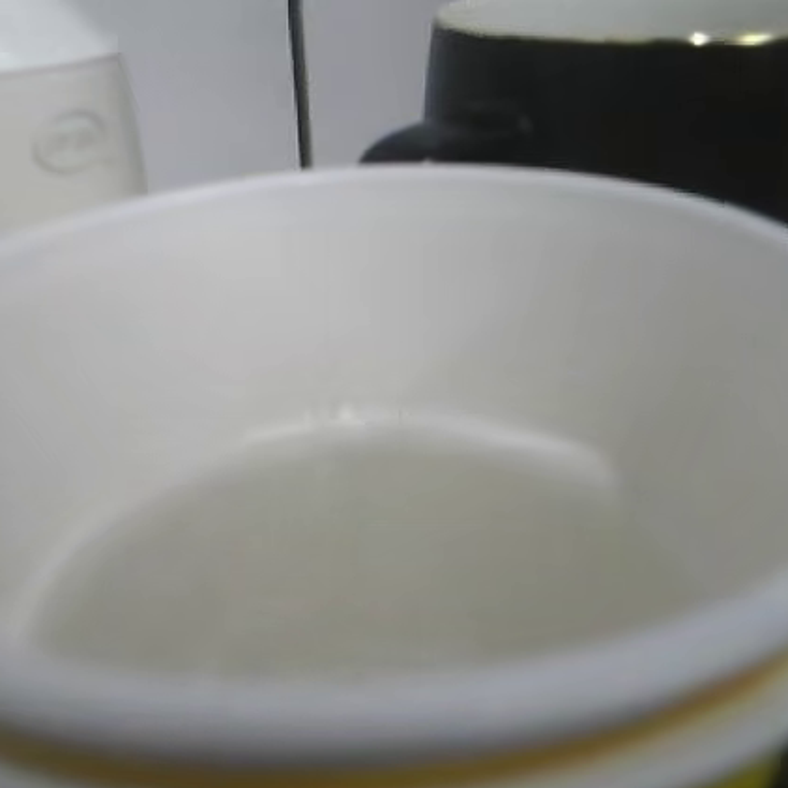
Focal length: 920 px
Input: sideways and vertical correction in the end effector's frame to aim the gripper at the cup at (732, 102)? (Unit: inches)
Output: Move 2.2 inches to the right and 2.8 inches up.
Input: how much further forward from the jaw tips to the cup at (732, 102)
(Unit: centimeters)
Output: I'd say 5.8 centimeters.
